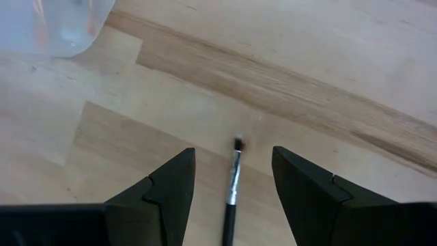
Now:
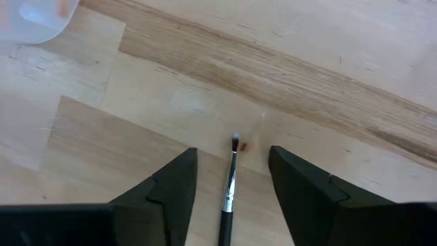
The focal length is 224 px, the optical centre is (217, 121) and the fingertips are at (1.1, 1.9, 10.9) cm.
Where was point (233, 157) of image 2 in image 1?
[237, 155]
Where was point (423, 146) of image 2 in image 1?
[401, 147]
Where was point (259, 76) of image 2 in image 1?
[256, 85]
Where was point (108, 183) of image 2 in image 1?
[124, 177]
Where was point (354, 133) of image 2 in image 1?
[339, 135]
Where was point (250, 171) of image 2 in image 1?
[251, 168]
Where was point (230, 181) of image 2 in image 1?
[233, 177]
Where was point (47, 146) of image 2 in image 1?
[73, 145]
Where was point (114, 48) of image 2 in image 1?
[132, 61]
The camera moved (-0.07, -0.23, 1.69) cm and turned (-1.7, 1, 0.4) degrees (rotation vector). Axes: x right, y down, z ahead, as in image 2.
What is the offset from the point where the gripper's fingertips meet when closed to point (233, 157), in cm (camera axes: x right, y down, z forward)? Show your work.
Same point in image 1: (237, 155)
Lens distortion: small
Corrected for the turn = (237, 155) rotated by (1.7, -1, -0.4) degrees = (233, 148)
Shift in y = 148 - 157 = -9 px, too small to triangulate
Depth ≈ 11.4 cm
Right of the camera = (x - centre x) · depth / focal length = (233 - 217) · 11.4 / 224 = 0.8 cm
Down from the camera = (y - centre y) · depth / focal length = (157 - 121) · 11.4 / 224 = 1.8 cm
From the fingertips = (right, down, depth) - fingertips = (0.8, 1.8, 11.4) - (1.1, 1.9, 10.9) = (-0.3, -0.1, 0.5) cm
Between the fingers? yes
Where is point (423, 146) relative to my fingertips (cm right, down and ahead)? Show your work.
Same point in image 1: (401, 147)
Lens distortion: small
Corrected for the turn = (401, 147) rotated by (1.7, -1, -0.4) degrees = (394, 139)
Shift in x = 394 - 423 = -29 px
Pixels from centre = 394 - 217 = 177 px
Depth = (focal length · move right - pixels from centre · move ahead) / shift = (224 · (-0.07) - 177 · 1.69) / (-29) = (-15.68 - 299.13) / (-29) = -314.81 / (-29) = 10.9 cm
Right of the camera ≈ 10.2 cm
Down from the camera ≈ 1.2 cm
From the fingertips = (right, down, depth) - fingertips = (10.2, 1.2, 10.9) - (1.1, 1.9, 10.9) = (9.1, -0.7, 0.0) cm
Between the fingers? no
